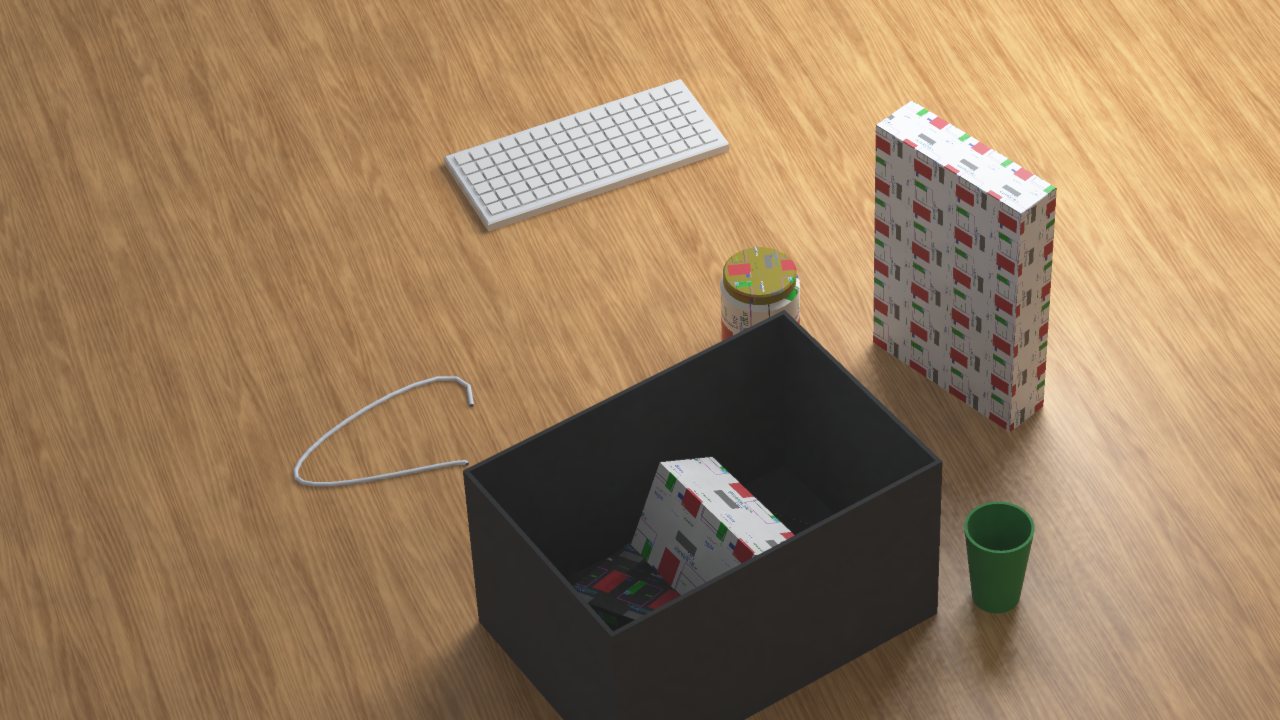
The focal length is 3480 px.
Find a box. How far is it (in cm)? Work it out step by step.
Location: (702, 523)
Edge pixels: (656, 569), (740, 485)
Apparent size = √((740 - 656)² + (569 - 485)²) = 119 px
Real size ≈ 11.8 cm
Depth = focal length · real size / apparent size = 3480 · 11.8 / 119 = 345.1 cm
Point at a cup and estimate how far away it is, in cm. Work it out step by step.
Location: (998, 554)
Edge pixels: (999, 502), (999, 612)
Apparent size = 612 - 502 = 110 px
Real size ≈ 11.1 cm
Depth = focal length · real size / apparent size = 3480 · 11.1 / 110 = 351.2 cm
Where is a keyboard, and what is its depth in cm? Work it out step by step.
Location: (585, 154)
Edge pixels: (464, 194), (706, 114)
Apparent size = √((706 - 464)² + (194 - 114)²) = 255 px
Real size ≈ 30.1 cm
Depth = focal length · real size / apparent size = 3480 · 30.1 / 255 = 410.8 cm
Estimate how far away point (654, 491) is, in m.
3.426
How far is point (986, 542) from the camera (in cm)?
348.4
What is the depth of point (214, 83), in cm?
412.4
